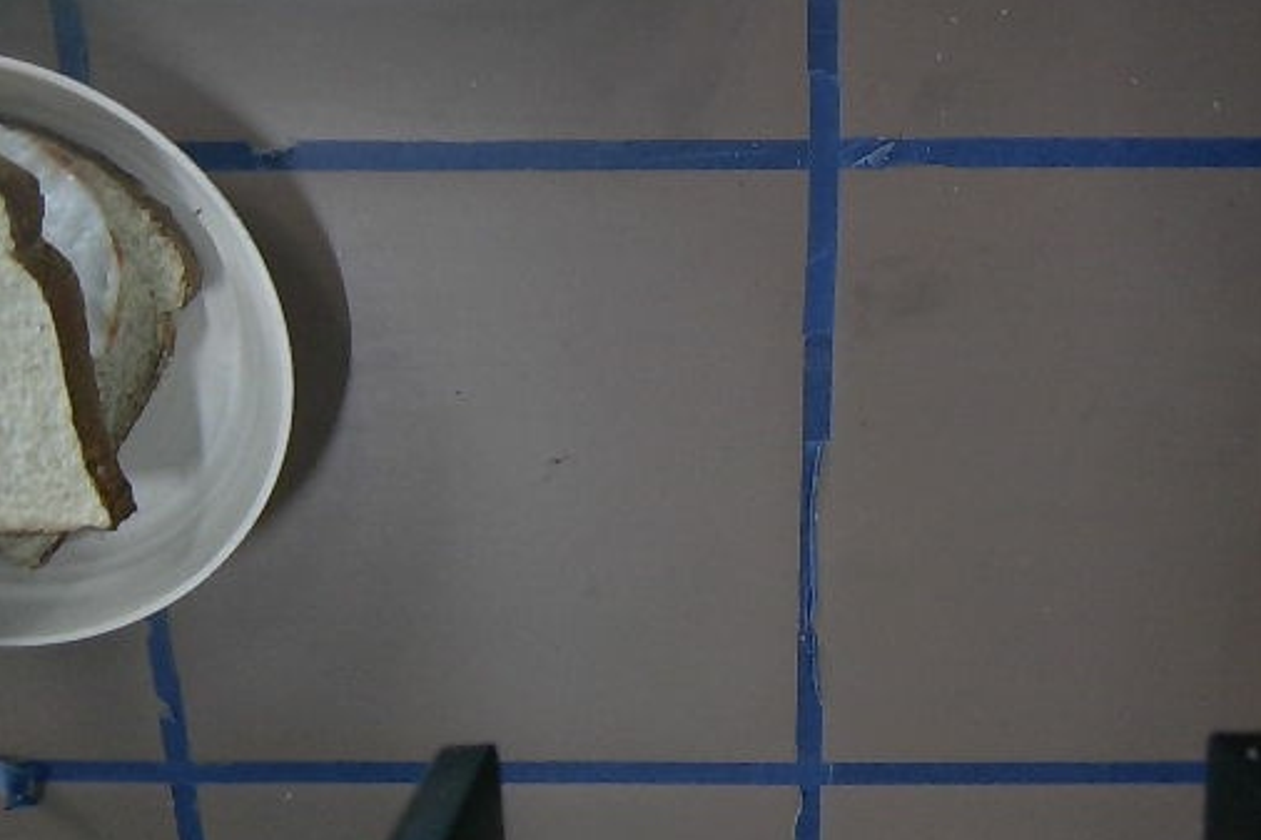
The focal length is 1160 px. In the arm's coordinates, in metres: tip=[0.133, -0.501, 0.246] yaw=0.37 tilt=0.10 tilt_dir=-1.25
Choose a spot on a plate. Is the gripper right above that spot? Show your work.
Plate: pixel (203, 452)
Spot straight below the gripper: (798, 361)
Error right in the image ≈ -0.211 m
Error up in the image ≈ -0.027 m
Image right, in the arm's axes = (cos(yaw), sin(yaw)) = (cos(0.37), sin(0.37)) = (0.932, 0.362)
Image up, in the arm's axes = (-sin(yaw), cos(yaw)) = (-0.362, 0.932)
Move = error right × image right + error up × image up = -0.211 × (0.932, 0.362) + (-0.027) × (-0.362, 0.932) = (-0.187, -0.102) m
Goal = tip + move = (0.133, -0.501) + (-0.187, -0.102) = (-0.054, -0.603) m
Length of the move = √((-0.187)² + (-0.102)²) = 0.213 m
Lined up (within 0.02 m)? 0.213 ≥ 0.02, so no
